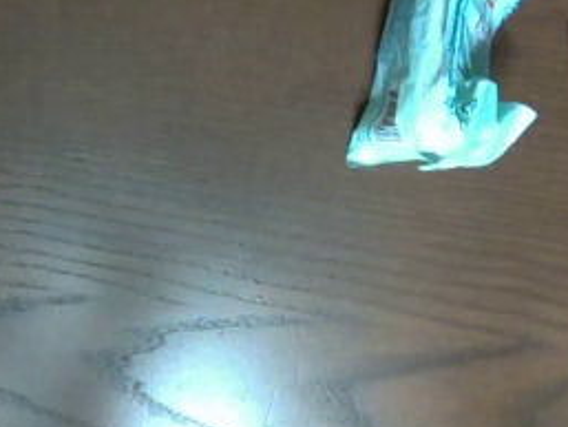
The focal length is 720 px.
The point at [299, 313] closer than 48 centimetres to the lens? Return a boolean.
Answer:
true
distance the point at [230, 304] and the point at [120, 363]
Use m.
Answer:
0.062 metres
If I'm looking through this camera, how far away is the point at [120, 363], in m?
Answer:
0.340 metres
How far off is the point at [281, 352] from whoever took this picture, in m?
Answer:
0.347 metres
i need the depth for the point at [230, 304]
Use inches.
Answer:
13.3 inches
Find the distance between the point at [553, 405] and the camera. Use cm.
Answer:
36.9 centimetres
